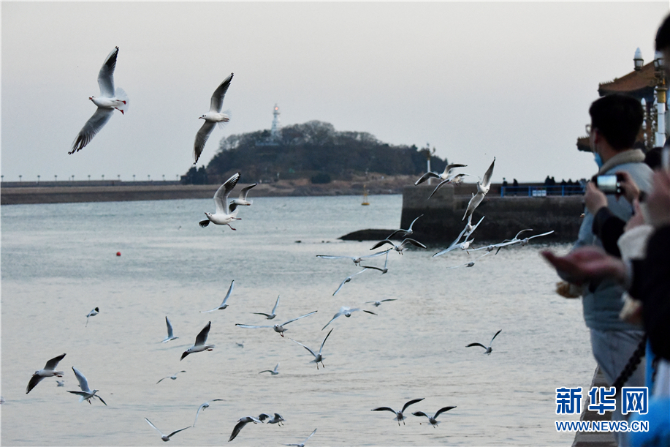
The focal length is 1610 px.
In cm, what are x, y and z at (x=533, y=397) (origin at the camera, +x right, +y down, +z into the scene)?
(266, 233, 2164)

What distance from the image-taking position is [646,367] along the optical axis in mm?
4543

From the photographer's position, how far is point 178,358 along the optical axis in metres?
30.8

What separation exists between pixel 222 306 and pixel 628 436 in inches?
670

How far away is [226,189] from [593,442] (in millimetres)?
8072

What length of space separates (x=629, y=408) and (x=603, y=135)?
94cm

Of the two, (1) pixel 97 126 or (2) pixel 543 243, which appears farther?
(2) pixel 543 243

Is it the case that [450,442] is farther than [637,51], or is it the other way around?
[637,51]

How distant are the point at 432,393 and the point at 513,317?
53.2 ft

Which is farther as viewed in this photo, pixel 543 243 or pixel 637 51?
pixel 543 243

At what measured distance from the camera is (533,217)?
234 feet

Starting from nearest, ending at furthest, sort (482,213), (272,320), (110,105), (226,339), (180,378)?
(110,105) < (180,378) < (226,339) < (272,320) < (482,213)

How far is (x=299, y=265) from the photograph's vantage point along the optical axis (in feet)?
228

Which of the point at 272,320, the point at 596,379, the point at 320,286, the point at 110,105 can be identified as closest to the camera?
the point at 596,379

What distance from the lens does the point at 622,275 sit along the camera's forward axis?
3.69 m

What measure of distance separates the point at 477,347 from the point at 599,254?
88.4 ft

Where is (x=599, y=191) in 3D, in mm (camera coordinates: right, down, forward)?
(853, -104, 5207)

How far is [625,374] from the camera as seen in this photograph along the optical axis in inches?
207

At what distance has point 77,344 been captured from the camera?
34.7 meters

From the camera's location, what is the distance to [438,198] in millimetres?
72250

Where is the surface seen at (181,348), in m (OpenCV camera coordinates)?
(-3.12, 2.54, 32.84)

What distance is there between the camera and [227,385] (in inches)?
1001

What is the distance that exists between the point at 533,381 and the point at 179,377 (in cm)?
635
